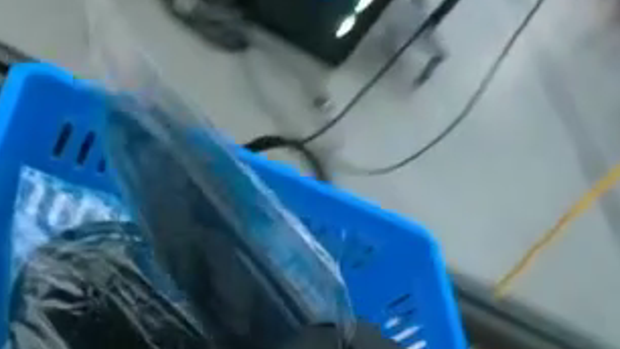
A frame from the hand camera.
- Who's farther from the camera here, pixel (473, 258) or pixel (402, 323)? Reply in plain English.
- pixel (473, 258)
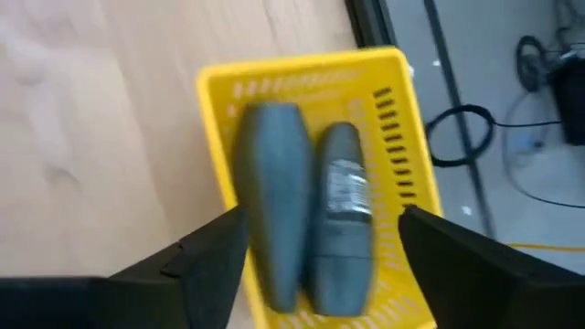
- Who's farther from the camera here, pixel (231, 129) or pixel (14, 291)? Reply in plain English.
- pixel (231, 129)
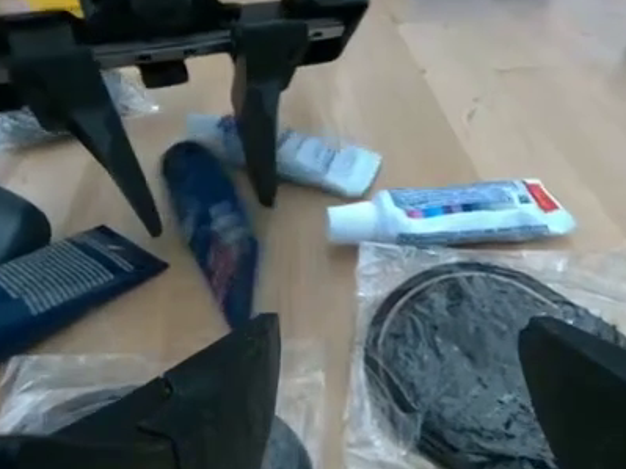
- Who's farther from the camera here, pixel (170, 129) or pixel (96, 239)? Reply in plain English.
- pixel (170, 129)
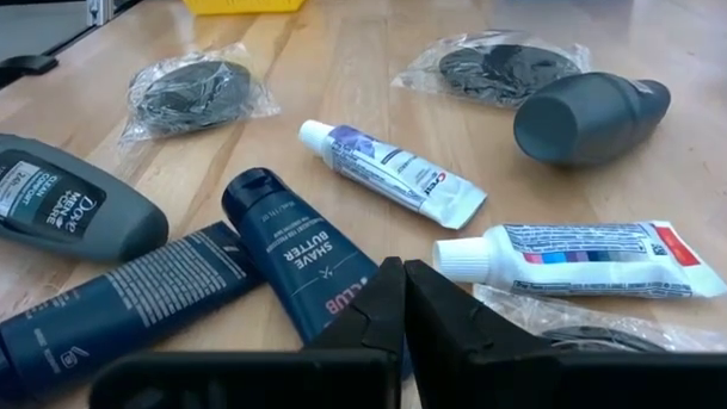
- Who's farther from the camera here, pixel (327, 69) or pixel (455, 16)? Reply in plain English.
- pixel (455, 16)
